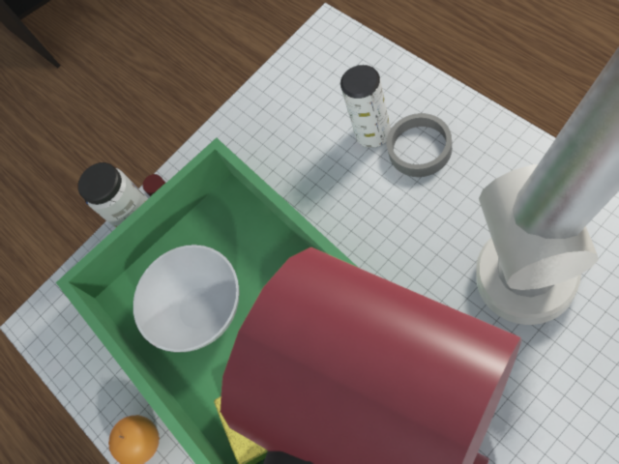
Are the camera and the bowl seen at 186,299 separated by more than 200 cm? no
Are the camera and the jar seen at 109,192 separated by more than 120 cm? no
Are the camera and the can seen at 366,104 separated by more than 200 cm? no
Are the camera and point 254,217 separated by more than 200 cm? no
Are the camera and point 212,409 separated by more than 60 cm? yes
